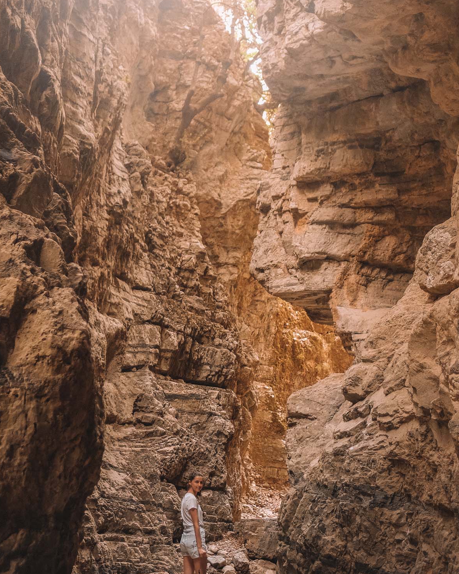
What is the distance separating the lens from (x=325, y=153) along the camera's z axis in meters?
9.81

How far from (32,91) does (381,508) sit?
6294 millimetres

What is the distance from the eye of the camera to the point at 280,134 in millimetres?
10663

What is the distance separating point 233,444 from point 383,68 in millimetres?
8170

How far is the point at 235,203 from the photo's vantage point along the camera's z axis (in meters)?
15.7

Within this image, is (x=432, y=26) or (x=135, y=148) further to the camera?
(x=135, y=148)

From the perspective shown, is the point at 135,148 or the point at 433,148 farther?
the point at 135,148

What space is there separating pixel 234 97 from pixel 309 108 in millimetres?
6563

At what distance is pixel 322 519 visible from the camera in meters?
4.80

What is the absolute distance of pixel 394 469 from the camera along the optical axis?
4.48 m

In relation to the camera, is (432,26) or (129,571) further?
(129,571)

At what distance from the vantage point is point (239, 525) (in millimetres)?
10746

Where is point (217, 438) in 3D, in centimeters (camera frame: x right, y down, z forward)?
(-24, 304, 1117)

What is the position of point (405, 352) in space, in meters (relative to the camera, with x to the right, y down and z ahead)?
(1.56, 0.59, 5.06)

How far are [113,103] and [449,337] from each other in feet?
27.1

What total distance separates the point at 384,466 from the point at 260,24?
807 cm

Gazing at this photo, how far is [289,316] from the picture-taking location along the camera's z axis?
2004 cm

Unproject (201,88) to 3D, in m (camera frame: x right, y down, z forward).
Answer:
(-0.78, -5.41, 15.31)

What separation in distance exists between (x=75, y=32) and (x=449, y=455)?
347 inches

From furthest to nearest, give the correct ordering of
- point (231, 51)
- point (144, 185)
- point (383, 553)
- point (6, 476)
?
point (231, 51) > point (144, 185) > point (383, 553) > point (6, 476)

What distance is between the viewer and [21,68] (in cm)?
668

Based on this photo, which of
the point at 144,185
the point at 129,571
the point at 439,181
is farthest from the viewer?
the point at 144,185

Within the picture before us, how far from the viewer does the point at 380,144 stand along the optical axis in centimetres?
955
